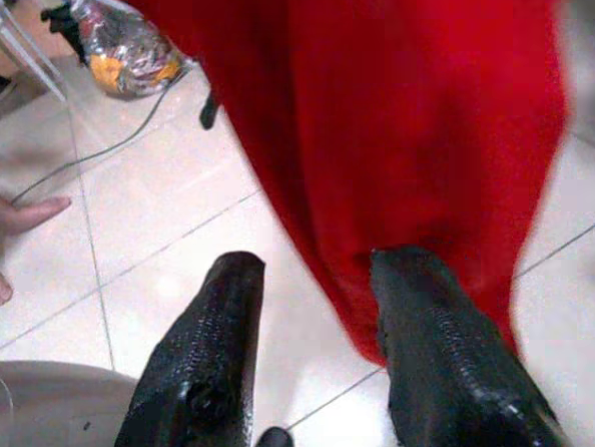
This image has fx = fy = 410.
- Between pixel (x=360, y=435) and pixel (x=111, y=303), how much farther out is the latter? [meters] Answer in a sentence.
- The distance from the camera to pixel (x=111, y=303) exceeds that to pixel (x=360, y=435) by 0.278 metres.
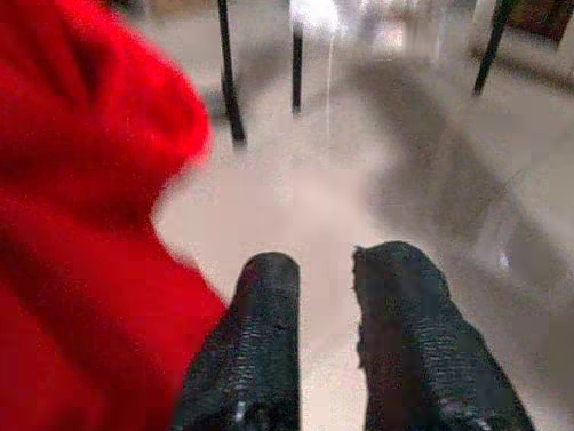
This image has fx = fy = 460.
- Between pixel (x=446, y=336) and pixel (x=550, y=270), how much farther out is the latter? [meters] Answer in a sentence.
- The distance from the camera to pixel (x=550, y=270) exceeds that to pixel (x=446, y=336) by 0.812 metres.
